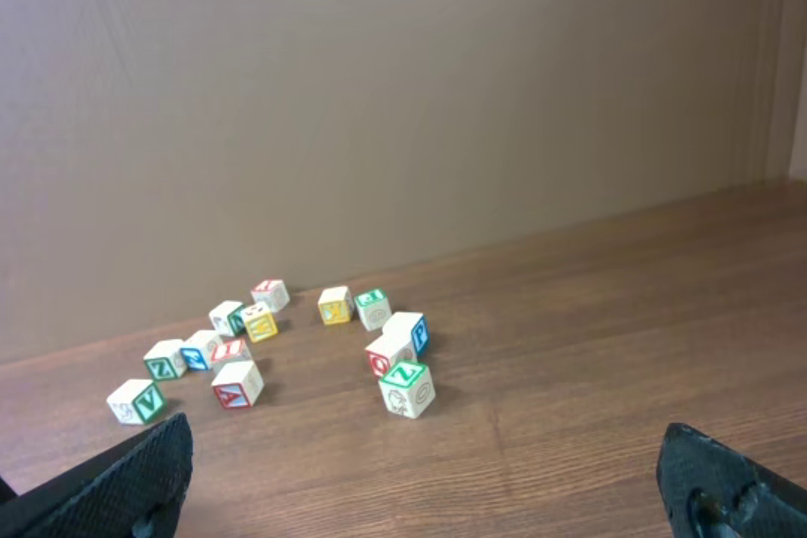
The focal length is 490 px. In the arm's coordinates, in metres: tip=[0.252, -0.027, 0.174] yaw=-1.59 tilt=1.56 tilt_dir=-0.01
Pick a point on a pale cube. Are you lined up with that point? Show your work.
Pale cube: at (408, 393)
Where the gripper would land, going straight down: below the image
Gap right in the image: about -0.049 m
Gap up in the image: about 0.224 m
Image right, in the arm's axes = (cos(yaw), sin(yaw)) = (cos(-1.59), sin(-1.59)) = (-0.019, -1.000)
Image up, in the arm's axes = (-sin(yaw), cos(yaw)) = (1.000, -0.019)
Move = gap right * image right + gap up * image up = -0.049 * (-0.019, -1.000) + 0.224 * (1.000, -0.019) = (0.225, 0.045) m
New position = tip + move = (0.252, -0.027) + (0.225, 0.045) = (0.477, 0.018) m
Distance to move = sqrt(0.225^2 + 0.045^2) = 0.229 m
Lined up (within 0.02 m)? 0.229 >= 0.02, so no
